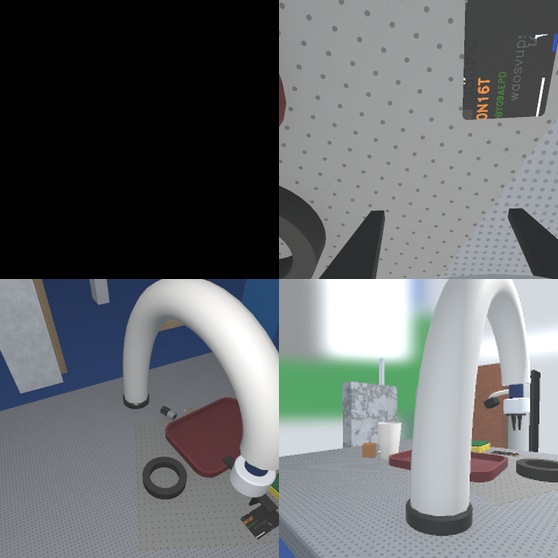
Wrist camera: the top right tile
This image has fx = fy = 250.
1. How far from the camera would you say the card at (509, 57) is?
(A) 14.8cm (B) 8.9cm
(A) 14.8cm
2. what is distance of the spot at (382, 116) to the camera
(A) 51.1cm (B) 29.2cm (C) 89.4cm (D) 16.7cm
(D) 16.7cm
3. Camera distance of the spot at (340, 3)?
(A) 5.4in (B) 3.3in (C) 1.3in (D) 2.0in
(A) 5.4in
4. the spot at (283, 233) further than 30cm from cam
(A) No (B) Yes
(A) No
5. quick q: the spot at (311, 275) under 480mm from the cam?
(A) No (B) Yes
(B) Yes
